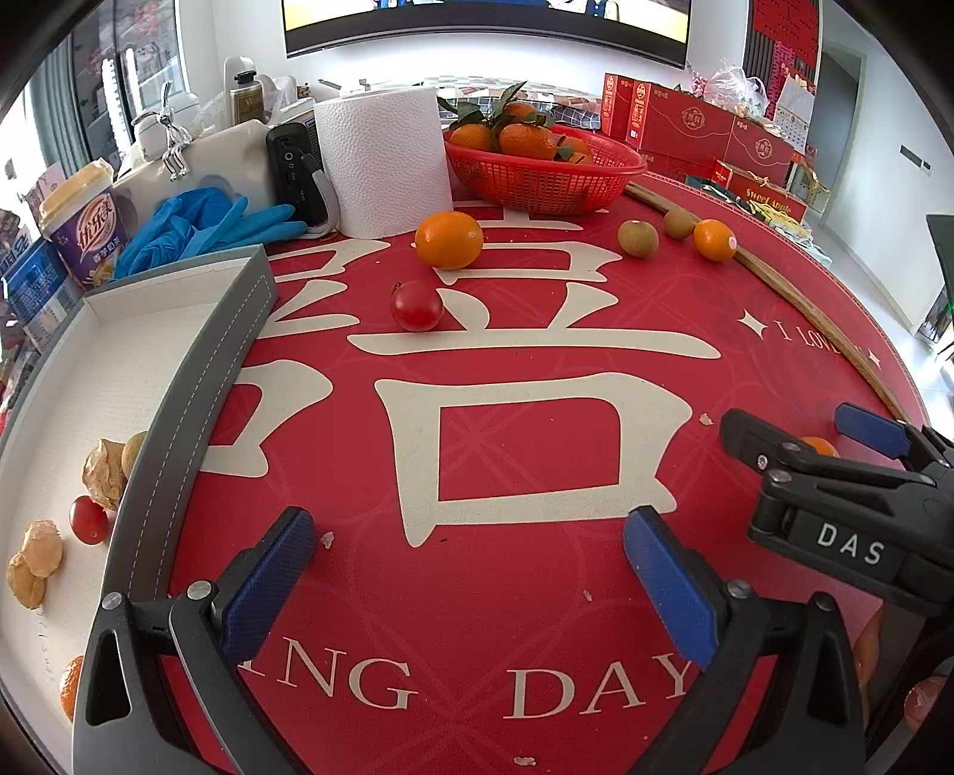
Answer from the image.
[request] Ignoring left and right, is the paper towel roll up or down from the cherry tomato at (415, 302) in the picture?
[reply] up
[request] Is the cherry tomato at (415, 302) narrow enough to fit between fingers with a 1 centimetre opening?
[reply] no
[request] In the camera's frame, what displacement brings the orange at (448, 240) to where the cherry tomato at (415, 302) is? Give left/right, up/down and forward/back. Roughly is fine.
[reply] 1 centimetre left, 4 centimetres down, 2 centimetres back
